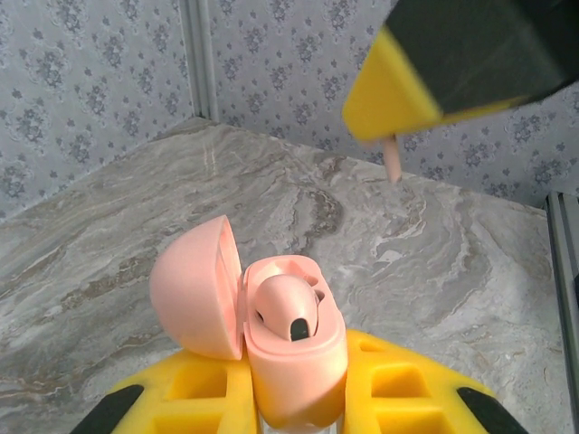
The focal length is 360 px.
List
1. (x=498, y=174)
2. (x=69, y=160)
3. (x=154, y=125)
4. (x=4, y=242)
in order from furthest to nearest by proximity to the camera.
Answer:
(x=154, y=125) > (x=498, y=174) > (x=69, y=160) > (x=4, y=242)

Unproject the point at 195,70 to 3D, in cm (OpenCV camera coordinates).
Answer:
(-21.5, -32.4, 77.5)

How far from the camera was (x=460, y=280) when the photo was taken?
0.45 meters

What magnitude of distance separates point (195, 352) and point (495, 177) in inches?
27.79

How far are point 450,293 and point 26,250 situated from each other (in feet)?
1.77

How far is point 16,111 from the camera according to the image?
0.49m

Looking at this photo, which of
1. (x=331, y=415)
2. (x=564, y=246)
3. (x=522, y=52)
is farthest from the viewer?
(x=564, y=246)

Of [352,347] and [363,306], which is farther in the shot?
[363,306]

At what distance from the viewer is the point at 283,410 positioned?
0.218 feet

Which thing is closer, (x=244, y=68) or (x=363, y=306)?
(x=363, y=306)

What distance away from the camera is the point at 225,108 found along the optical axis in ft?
2.73

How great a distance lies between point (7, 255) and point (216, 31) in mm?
558

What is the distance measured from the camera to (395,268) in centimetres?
45.7

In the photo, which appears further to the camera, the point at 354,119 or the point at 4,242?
the point at 4,242

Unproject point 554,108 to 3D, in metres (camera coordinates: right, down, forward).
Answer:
(0.408, -0.170, 0.550)

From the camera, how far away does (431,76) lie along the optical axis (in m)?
0.11

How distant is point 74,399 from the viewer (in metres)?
0.32

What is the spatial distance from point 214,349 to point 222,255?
0.02 meters

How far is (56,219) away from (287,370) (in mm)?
557

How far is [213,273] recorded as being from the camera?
0.06 metres

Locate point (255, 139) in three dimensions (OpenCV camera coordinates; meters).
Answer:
(-0.078, -0.158, 0.719)

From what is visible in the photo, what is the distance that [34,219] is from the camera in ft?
1.65
